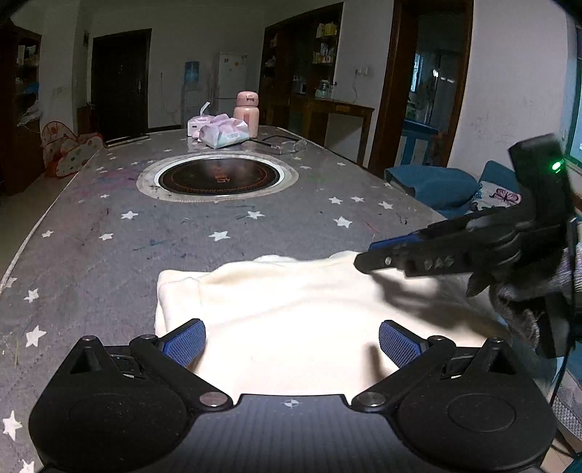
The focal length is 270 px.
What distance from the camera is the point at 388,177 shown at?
129.1 cm

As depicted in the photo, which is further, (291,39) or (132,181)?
(291,39)

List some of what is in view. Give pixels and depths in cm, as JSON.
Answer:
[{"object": "pink bottle", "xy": [246, 113], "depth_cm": 71.9}, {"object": "grey star-print table", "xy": [109, 233], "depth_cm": 28.5}, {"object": "round inset cooktop", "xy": [218, 178], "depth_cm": 47.3}, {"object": "blue sofa cushion", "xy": [433, 182], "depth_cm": 117.8}, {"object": "cream garment", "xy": [291, 309], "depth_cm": 19.0}]

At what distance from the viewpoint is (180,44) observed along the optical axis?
322.0 cm

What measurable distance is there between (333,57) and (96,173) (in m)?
3.103

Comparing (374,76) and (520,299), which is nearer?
(520,299)

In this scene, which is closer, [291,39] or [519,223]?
[519,223]

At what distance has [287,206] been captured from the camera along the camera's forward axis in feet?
1.271

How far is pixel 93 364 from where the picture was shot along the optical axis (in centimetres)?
6.8

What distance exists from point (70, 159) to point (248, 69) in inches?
131.49

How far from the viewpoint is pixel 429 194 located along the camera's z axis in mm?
1186

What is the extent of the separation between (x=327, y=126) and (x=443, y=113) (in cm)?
176.3

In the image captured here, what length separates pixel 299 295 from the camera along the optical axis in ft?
0.669

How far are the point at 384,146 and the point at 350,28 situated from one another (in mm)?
1460

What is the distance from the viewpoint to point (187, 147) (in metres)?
0.652

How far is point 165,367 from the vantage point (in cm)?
7.3

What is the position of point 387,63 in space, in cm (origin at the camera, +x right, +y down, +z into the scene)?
(87.2, -177.4, 193.3)

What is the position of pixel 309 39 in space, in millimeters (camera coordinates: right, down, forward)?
(222, -2998, 2888)
